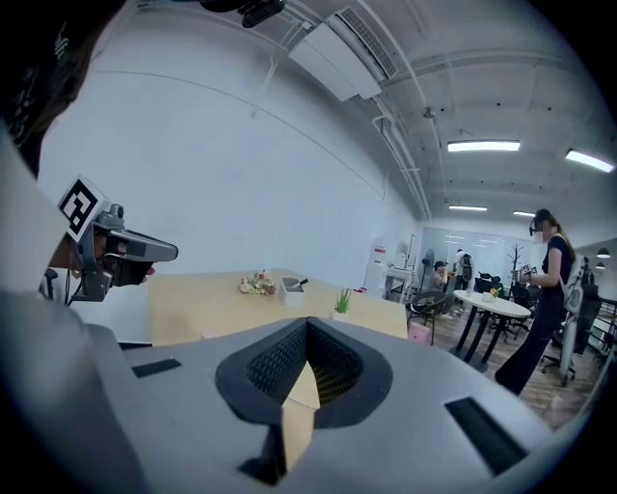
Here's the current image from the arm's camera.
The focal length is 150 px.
[request] closer to camera: point (x=381, y=157) or point (x=434, y=220)? Use a full sentence.
[reply] Checking point (x=381, y=157) against point (x=434, y=220), the one with less depth is point (x=381, y=157).
[request] is point (x=399, y=262) nearer to camera compared to point (x=373, y=282)
Return a boolean.
[reply] false
[request] Is it point (x=344, y=144) or point (x=327, y=114) that's closer to the camera? Use a full sentence.
[reply] Comparing point (x=344, y=144) with point (x=327, y=114), the nearer to the camera is point (x=327, y=114).
[request] Range to point (x=193, y=293)? (in metres) Use a full sentence.
[reply] The distance from the camera to point (x=193, y=293) comes out to 0.49 m.
